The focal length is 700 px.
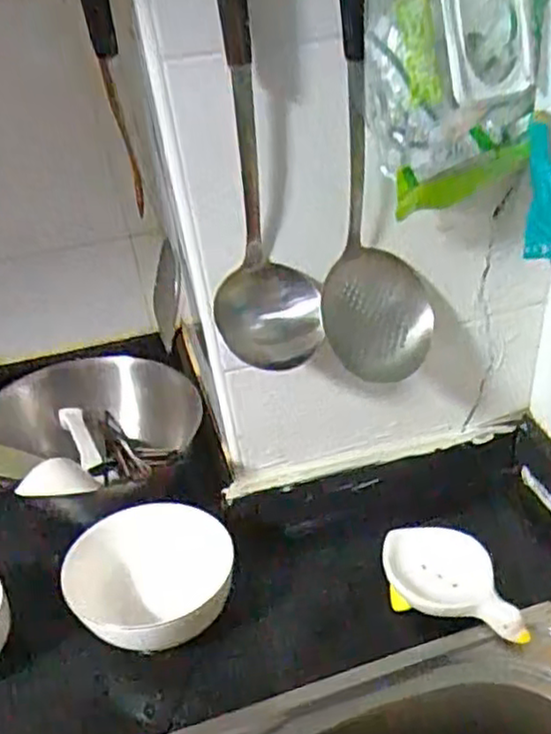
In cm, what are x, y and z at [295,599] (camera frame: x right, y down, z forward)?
(2.1, 25.0, 72.3)

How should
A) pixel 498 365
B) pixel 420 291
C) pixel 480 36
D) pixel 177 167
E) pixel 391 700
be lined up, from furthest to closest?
pixel 177 167 → pixel 498 365 → pixel 420 291 → pixel 391 700 → pixel 480 36

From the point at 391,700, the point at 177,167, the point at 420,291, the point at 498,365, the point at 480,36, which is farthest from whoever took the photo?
the point at 177,167

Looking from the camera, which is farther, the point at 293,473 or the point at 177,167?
the point at 177,167

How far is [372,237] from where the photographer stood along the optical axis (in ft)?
2.043

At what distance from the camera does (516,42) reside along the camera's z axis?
1.684 feet

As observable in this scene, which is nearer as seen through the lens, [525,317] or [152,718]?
[152,718]

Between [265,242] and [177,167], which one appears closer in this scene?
[265,242]

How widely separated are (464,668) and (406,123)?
0.450 m

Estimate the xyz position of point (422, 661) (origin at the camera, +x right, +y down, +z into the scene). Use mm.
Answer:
(135, 270, 598)

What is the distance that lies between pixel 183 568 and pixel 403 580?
22.2cm

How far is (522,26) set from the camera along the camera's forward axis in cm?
50.8

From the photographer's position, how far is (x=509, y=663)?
1.923 feet

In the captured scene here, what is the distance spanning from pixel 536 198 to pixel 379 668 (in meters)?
0.410

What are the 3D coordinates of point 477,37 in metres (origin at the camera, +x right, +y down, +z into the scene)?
(0.139, -0.215, 0.517)

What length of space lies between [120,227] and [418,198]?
0.451 metres

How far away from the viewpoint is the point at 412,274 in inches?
26.04

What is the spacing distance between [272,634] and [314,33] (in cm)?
52.6

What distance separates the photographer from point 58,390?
89.6 centimetres

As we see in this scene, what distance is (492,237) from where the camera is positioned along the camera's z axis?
25.79 inches

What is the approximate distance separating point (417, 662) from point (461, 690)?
0.047 meters

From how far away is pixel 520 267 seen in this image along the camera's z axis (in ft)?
2.238

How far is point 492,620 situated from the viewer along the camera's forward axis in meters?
0.600
